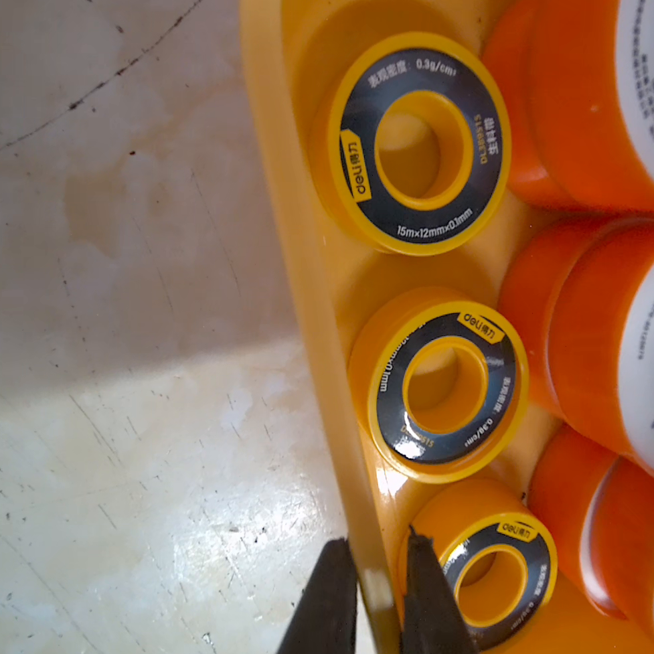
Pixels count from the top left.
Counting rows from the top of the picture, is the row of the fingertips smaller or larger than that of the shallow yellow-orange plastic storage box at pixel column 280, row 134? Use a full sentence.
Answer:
The row number is larger for the fingertips.
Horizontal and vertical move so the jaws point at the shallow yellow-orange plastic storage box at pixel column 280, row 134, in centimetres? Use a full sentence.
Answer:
The lateral and vertical move bringing the gripper in line with the shallow yellow-orange plastic storage box at pixel column 280, row 134 is 1.3 cm left and 8.0 cm up.
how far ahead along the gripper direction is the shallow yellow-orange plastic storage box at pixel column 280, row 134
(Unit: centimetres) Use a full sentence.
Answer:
Counting only the direction the gripper points, the shallow yellow-orange plastic storage box at pixel column 280, row 134 is ahead of the jaw tips by 0.7 cm.
